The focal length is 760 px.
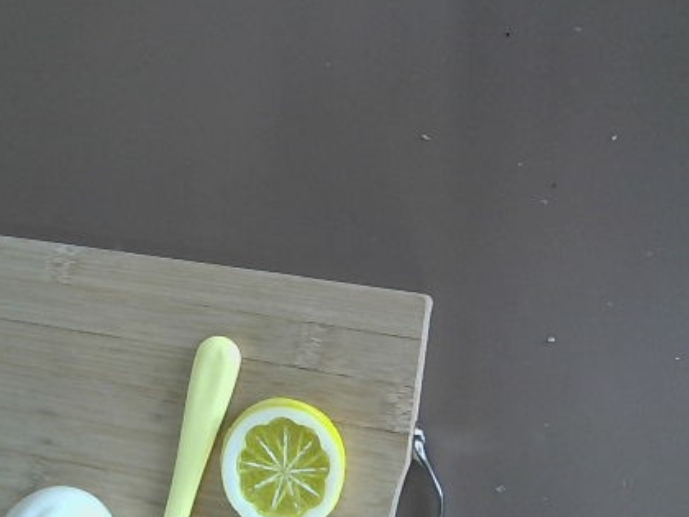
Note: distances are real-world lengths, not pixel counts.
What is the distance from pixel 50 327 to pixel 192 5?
0.593 feet

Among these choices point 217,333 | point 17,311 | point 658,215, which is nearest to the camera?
point 658,215

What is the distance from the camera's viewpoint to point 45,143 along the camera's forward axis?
41.0cm

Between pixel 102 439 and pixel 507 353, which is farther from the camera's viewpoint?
pixel 102 439

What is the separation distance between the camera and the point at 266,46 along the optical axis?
386 millimetres

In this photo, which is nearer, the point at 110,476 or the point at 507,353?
the point at 507,353

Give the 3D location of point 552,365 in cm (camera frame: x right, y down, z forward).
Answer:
(9.8, 5.0, 35.4)

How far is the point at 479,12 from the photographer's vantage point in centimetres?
36.5

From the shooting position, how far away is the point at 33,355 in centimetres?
39.4

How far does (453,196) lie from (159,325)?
0.521 ft

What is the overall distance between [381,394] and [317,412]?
0.103 ft

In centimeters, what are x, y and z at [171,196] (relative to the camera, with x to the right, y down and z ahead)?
(-8.9, -3.2, 39.4)

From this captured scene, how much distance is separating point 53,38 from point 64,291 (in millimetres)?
135

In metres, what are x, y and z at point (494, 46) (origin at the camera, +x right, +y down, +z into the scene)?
(0.071, -0.100, 0.363)

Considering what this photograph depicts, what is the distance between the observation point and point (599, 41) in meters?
0.35

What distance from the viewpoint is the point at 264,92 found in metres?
0.39

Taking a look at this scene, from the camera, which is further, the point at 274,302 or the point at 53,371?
the point at 53,371

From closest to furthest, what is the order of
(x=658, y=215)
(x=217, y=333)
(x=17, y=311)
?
(x=658, y=215)
(x=217, y=333)
(x=17, y=311)

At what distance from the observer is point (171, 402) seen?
37.7 centimetres

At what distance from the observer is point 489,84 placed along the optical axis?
1.190 feet

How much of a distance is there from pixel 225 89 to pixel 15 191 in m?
0.13

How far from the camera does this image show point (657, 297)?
34.6 centimetres

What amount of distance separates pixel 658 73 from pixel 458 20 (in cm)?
9.5
